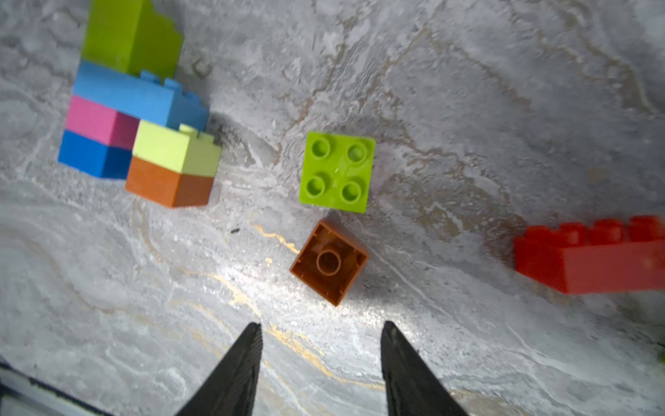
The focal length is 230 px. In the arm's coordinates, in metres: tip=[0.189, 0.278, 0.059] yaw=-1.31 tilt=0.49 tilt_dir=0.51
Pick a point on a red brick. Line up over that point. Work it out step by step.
Red brick: at (589, 259)
Spot straight below the gripper: (331, 307)
Offset right in the picture ≈ 0.112 m
Offset up in the picture ≈ 0.029 m
Picture right, in the arm's axes = (cos(yaw), sin(yaw)) = (cos(-1.31), sin(-1.31)) = (0.258, -0.966)
Picture up, in the arm's axes = (-sin(yaw), cos(yaw)) = (0.966, 0.258)
Move = offset right · picture right + offset up · picture up = 0.112 · (0.258, -0.966) + 0.029 · (0.966, 0.258) = (0.057, -0.101) m
Goal = tip + move = (0.189, 0.278) + (0.057, -0.101) = (0.246, 0.177) m
Distance to move = √(0.057² + (-0.101)²) = 0.116 m
Lined up before the move (within 0.02 m)? 0.116 ≥ 0.02, so no
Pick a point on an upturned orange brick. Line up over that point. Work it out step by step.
Upturned orange brick: at (329, 262)
Spot straight below the gripper: (331, 307)
Offset right in the picture ≈ -0.002 m
Offset up in the picture ≈ 0.020 m
Picture right, in the arm's axes = (cos(yaw), sin(yaw)) = (cos(-1.31), sin(-1.31)) = (0.258, -0.966)
Picture up, in the arm's axes = (-sin(yaw), cos(yaw)) = (0.966, 0.258)
Move = offset right · picture right + offset up · picture up = -0.002 · (0.258, -0.966) + 0.020 · (0.966, 0.258) = (0.019, 0.007) m
Goal = tip + move = (0.189, 0.278) + (0.019, 0.007) = (0.208, 0.285) m
Distance to move = √(0.019² + 0.007²) = 0.02025 m
Lined up before the move (within 0.02 m)? 0.02025 ≥ 0.02, so no
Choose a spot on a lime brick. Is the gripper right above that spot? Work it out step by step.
Lime brick: at (336, 173)
Spot straight below the gripper: (331, 307)
Offset right in the picture ≈ 0.003 m
Offset up in the picture ≈ 0.063 m
Picture right, in the arm's axes = (cos(yaw), sin(yaw)) = (cos(-1.31), sin(-1.31)) = (0.258, -0.966)
Picture up, in the arm's axes = (-sin(yaw), cos(yaw)) = (0.966, 0.258)
Move = offset right · picture right + offset up · picture up = 0.003 · (0.258, -0.966) + 0.063 · (0.966, 0.258) = (0.062, 0.013) m
Goal = tip + move = (0.189, 0.278) + (0.062, 0.013) = (0.251, 0.291) m
Distance to move = √(0.062² + 0.013²) = 0.063 m
Lined up (within 0.02 m)? 0.063 ≥ 0.02, so no
